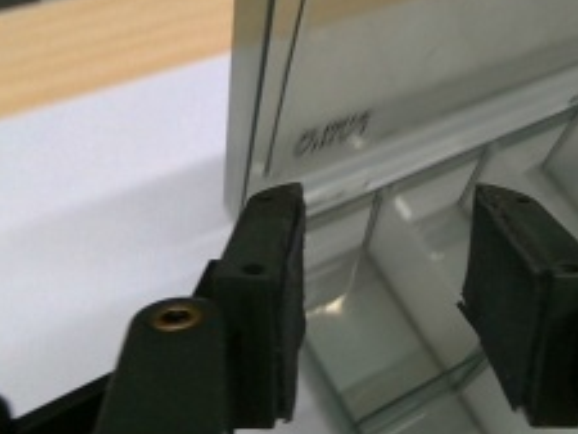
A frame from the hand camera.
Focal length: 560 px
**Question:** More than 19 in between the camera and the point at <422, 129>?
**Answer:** no

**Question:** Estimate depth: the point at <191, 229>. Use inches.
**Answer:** 9.0 in

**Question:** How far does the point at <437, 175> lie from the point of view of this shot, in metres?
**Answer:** 0.205 m

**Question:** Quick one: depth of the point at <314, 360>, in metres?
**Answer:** 0.158 m

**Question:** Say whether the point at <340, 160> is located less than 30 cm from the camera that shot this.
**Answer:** yes

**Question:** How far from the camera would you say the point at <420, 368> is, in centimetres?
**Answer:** 19.7 cm

